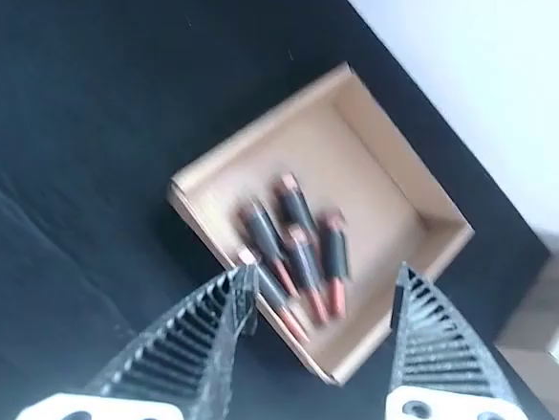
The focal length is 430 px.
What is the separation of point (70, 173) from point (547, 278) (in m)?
0.384

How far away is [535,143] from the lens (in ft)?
1.142

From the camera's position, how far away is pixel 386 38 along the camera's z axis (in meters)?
0.373

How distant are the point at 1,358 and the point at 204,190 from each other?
149 mm

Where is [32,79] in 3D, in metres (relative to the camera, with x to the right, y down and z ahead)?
(-0.155, -0.082, 0.278)

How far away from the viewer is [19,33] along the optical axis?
0.918ft

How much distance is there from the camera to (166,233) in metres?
0.286

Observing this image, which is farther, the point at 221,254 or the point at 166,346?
the point at 221,254

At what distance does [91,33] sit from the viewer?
0.294 metres

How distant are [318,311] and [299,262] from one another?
0.037 meters

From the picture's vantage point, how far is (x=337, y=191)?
1.069ft

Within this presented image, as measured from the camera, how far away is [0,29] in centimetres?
27.7

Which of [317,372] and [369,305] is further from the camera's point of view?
[369,305]

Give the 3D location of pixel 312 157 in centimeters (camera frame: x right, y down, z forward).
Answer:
(2.5, -4.0, 32.4)

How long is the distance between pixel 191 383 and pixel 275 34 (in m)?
0.306

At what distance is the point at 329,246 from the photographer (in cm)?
30.0

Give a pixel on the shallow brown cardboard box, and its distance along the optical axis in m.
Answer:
(375, 151), 0.337 m
